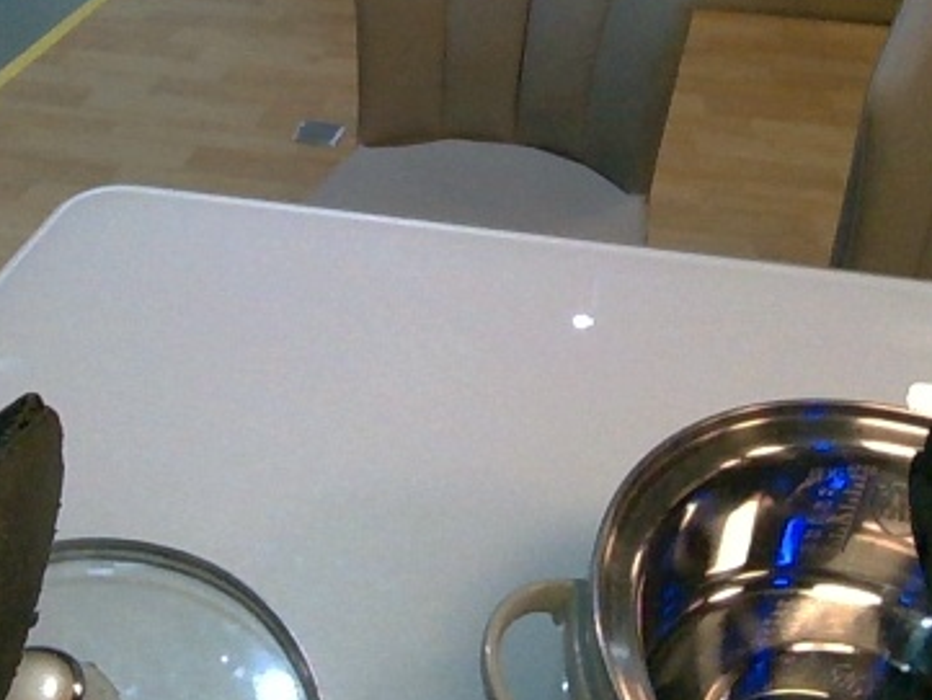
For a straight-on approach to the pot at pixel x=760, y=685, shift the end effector 14.3 centimetres to the right and 30.2 centimetres down.
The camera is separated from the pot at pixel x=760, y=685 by 41.8 centimetres.
